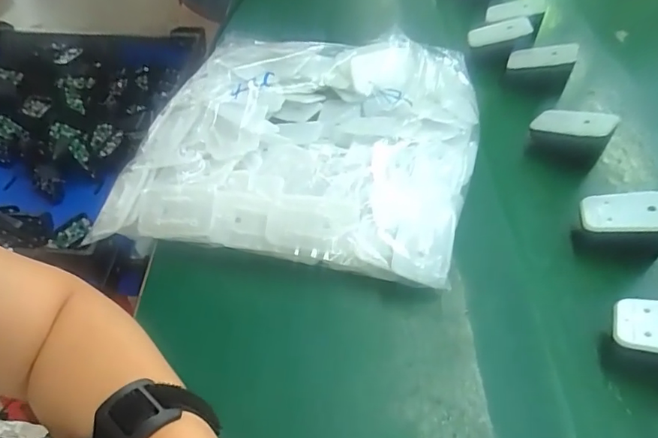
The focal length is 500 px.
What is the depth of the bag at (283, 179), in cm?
47.3
